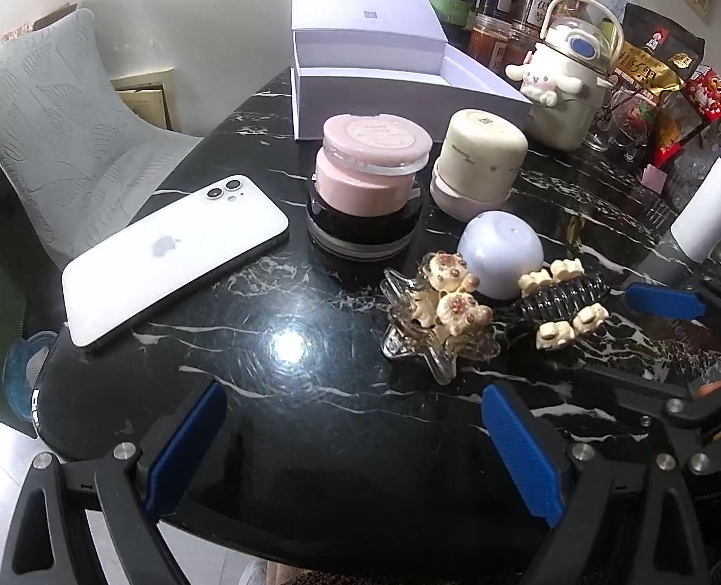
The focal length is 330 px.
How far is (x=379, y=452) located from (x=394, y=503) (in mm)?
24

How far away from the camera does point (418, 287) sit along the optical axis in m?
0.141

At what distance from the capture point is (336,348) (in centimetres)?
15.5

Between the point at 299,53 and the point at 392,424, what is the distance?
44.8 cm

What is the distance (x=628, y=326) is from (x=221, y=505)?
0.270 meters

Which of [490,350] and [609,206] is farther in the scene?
[609,206]

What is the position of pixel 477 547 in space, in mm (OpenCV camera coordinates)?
(51, 111, 106)

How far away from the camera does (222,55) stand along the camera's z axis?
60.7 cm

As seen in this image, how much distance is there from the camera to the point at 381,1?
36.3cm

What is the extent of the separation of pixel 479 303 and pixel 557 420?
80 millimetres

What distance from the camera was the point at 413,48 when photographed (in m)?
0.377

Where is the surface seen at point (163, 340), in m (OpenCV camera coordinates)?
(-0.098, 0.025, 0.145)

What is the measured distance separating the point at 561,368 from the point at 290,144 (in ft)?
0.844

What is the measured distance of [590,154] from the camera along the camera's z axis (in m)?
0.350

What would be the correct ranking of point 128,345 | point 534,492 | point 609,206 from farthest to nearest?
point 609,206 → point 128,345 → point 534,492

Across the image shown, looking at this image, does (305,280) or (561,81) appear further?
(561,81)

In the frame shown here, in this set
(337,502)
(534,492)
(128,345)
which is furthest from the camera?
(128,345)

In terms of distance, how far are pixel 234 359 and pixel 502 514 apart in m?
0.144

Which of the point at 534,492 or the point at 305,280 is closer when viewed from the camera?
the point at 534,492

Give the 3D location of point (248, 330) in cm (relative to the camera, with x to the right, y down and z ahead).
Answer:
(-5.5, 1.8, 15.5)

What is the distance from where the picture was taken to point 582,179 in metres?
0.297

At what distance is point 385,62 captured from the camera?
39.0 cm

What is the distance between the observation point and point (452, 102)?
0.248 m
